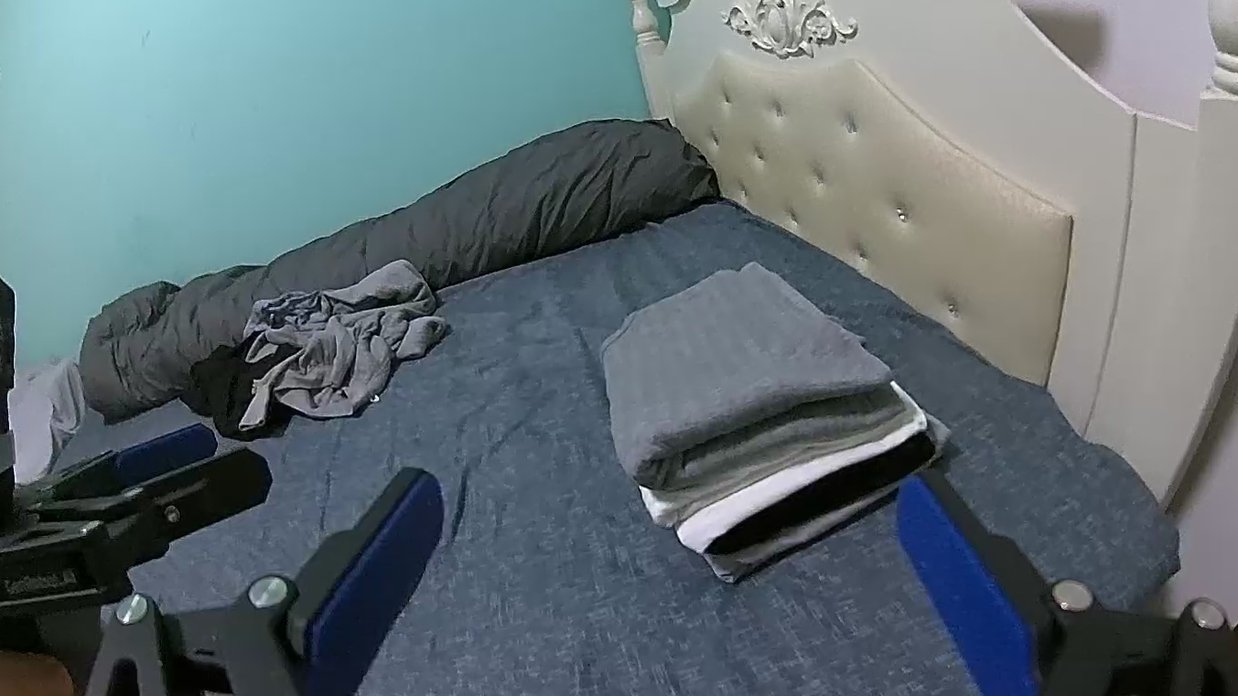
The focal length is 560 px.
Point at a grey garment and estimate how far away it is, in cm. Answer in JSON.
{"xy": [735, 350], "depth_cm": 51.7}
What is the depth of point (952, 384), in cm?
56.4
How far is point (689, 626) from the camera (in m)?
0.416
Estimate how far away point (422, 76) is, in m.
1.241
